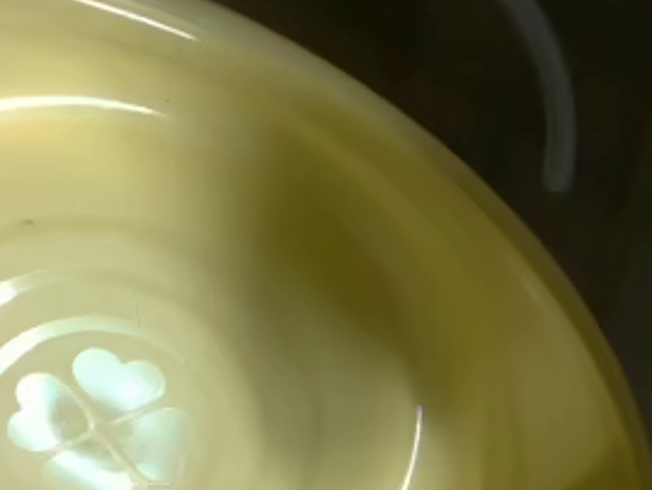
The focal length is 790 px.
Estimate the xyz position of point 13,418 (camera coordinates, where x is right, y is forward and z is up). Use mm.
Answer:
(-46, 122, -26)

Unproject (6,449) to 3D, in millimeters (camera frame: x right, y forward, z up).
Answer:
(-47, 124, -31)

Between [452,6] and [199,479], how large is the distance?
7.9 centimetres

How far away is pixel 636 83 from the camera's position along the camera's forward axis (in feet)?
0.35

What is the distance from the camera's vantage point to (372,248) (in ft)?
0.37

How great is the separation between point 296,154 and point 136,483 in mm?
58

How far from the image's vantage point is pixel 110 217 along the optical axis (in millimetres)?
114

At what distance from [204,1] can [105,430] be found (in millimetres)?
64

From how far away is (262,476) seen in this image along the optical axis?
0.406 ft

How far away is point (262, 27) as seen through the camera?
10.3 cm

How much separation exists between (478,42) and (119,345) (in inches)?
2.61

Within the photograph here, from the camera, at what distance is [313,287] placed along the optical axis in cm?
11.5

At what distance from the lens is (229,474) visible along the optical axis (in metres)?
0.12

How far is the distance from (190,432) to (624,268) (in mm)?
70

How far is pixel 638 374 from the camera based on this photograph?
0.12 meters

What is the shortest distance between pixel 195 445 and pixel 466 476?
0.04m

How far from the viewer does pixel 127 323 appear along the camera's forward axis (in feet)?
0.39

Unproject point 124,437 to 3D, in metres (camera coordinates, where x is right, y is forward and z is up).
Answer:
(-0.030, 0.122, -0.029)
